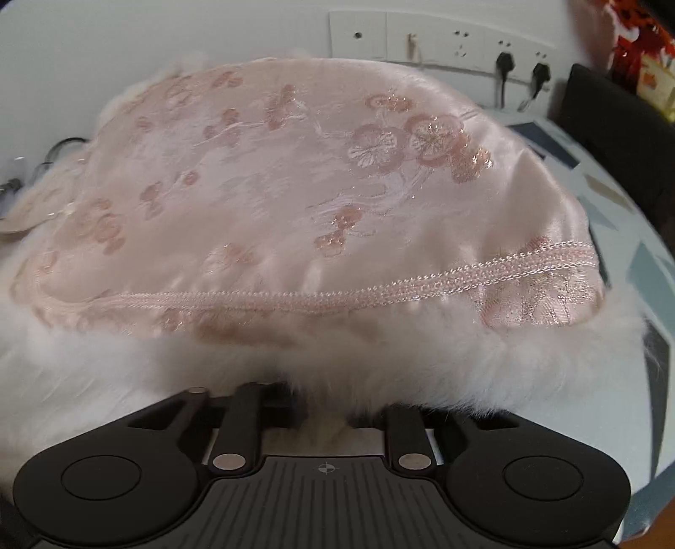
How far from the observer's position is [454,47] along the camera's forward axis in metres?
0.363

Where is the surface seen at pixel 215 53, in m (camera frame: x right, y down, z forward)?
(-0.171, -0.382, 0.371)

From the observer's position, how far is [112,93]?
1.263ft

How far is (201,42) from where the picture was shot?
13.81 inches

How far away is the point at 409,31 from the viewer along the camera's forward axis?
0.348 meters

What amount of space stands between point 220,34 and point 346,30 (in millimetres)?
195

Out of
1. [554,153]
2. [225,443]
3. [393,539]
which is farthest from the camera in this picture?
[554,153]

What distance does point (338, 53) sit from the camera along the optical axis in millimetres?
386

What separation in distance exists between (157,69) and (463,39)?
0.503 m

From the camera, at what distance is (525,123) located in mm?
377

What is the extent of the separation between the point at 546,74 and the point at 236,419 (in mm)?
672

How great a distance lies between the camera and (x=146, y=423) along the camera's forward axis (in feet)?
0.228

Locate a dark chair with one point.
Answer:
(625, 139)

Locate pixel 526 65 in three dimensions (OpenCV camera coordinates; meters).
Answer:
(0.360, -0.407, 0.359)

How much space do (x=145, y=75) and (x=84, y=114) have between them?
6.25 inches

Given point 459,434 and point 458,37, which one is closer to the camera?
point 459,434

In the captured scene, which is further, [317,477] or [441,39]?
[441,39]

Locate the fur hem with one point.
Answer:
[379, 367]

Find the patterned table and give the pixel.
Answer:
(633,237)

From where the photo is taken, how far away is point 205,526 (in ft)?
0.125
